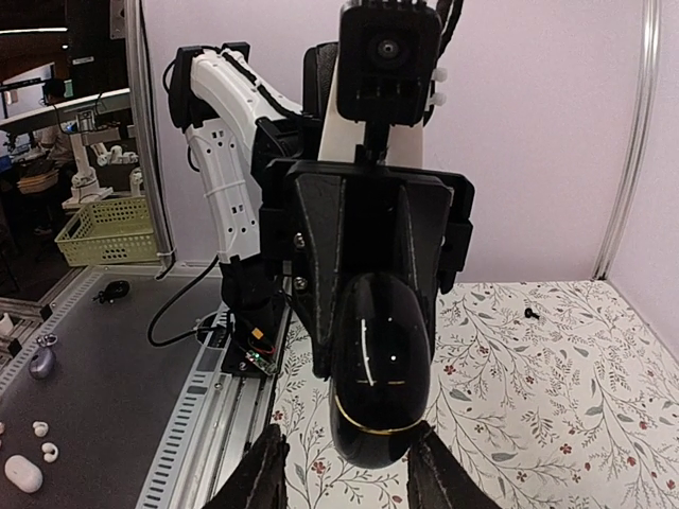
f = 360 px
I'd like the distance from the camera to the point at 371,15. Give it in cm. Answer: 10.4 centimeters
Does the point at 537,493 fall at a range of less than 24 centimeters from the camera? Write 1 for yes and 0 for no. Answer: 0
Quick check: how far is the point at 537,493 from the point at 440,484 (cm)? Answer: 39.0 centimeters
